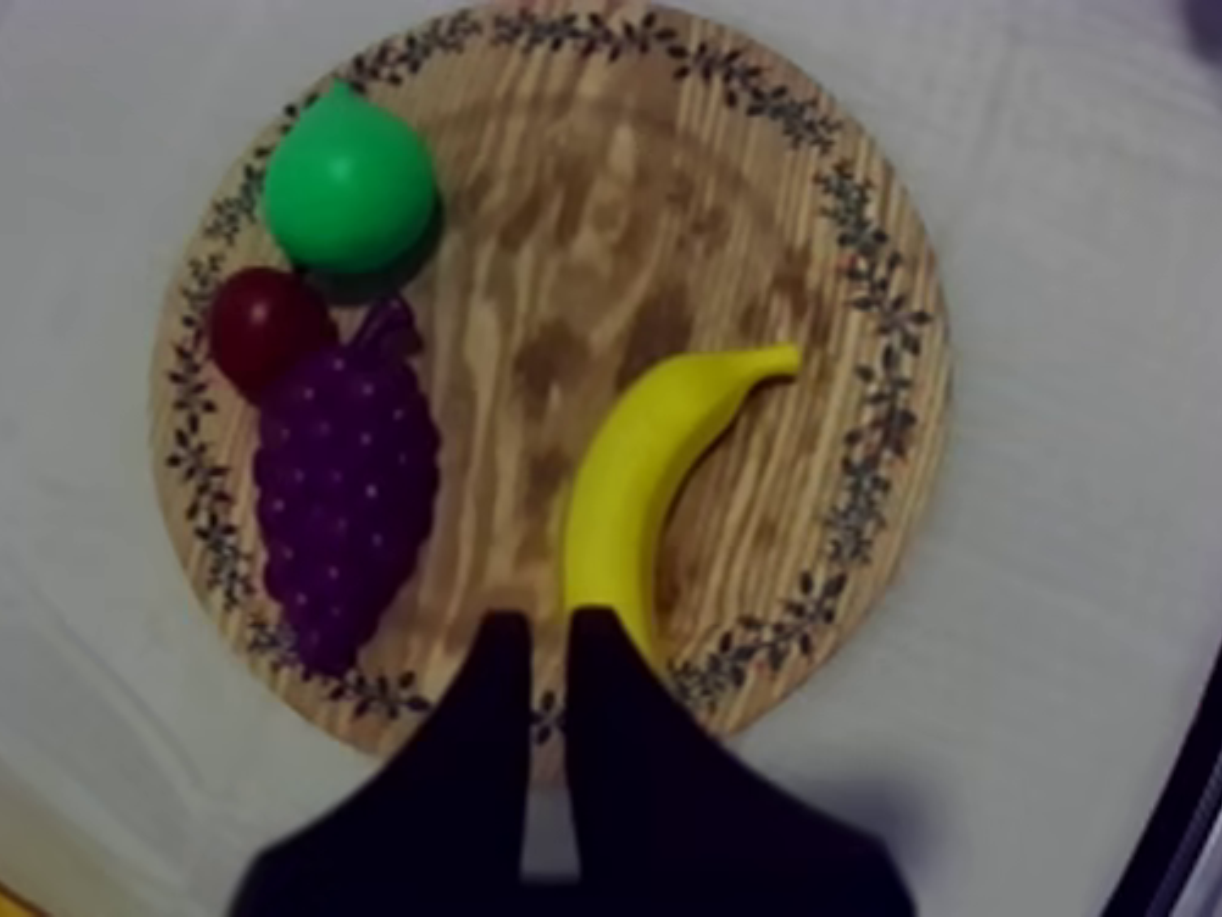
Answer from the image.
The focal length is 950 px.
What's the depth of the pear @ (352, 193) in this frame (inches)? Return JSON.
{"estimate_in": 14.0}

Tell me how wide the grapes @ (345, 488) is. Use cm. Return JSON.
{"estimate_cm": 6.8}

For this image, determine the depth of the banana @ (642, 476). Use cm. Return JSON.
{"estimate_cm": 32.4}

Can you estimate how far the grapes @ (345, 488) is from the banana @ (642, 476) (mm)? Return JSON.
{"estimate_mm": 104}

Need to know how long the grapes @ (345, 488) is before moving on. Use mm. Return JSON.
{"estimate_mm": 127}

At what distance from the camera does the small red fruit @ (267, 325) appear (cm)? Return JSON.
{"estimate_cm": 36.2}

